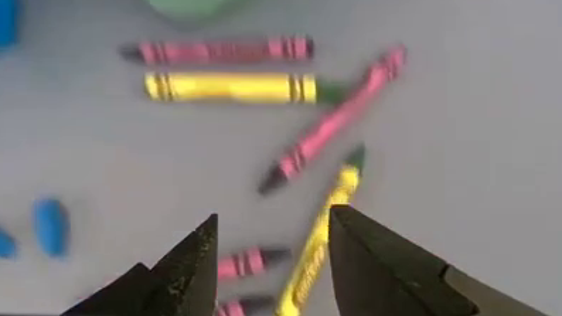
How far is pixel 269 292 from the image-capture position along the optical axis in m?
0.19

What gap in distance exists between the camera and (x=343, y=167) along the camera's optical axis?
0.20 m

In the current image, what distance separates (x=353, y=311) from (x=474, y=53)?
169mm

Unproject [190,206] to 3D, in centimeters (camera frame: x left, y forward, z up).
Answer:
(3.9, 19.5, -2.1)

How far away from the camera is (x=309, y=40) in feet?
0.70

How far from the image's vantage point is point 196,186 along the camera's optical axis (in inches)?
7.78

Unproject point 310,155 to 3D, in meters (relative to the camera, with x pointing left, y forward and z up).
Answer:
(-0.012, 0.200, 0.001)

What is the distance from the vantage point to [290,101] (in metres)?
0.21

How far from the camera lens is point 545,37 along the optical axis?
0.745 ft

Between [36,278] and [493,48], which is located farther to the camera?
[493,48]

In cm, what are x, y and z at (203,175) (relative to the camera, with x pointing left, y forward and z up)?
(3.5, 19.9, -0.7)

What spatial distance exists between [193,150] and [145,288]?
0.462 ft

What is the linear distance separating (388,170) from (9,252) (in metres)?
0.17

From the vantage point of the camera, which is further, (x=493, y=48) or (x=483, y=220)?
(x=493, y=48)

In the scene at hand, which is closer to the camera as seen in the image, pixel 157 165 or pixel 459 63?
pixel 157 165

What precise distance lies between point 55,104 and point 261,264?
0.396ft

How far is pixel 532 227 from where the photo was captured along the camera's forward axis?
20.2cm

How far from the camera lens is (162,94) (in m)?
0.21

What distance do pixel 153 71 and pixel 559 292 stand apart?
194mm

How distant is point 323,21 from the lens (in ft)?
0.73

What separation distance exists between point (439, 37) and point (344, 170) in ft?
0.27
